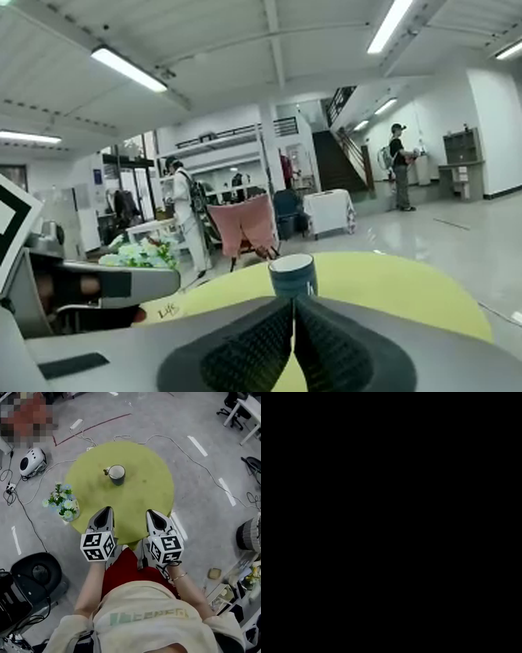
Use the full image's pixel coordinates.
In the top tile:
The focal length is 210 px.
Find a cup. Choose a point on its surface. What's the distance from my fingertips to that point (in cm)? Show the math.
Where the fingertips would meet: at (279, 292), depth ≈ 10.7 cm
Cup: at (293, 275), depth ≈ 32.6 cm
Forward = object depth - fingertip depth = 32.6 - 10.7 = 21.9 cm
Right of the fingertips ≈ 0.9 cm
Down from the fingertips ≈ 8.1 cm
Total distance = sqrt(forward^2 + right^2 + down^2) = sqrt(21.9^2 + 0.9^2 + 8.1^2) = 23.4 cm
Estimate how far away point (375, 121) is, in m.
5.414
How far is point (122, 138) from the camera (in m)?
4.223
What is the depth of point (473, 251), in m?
1.802
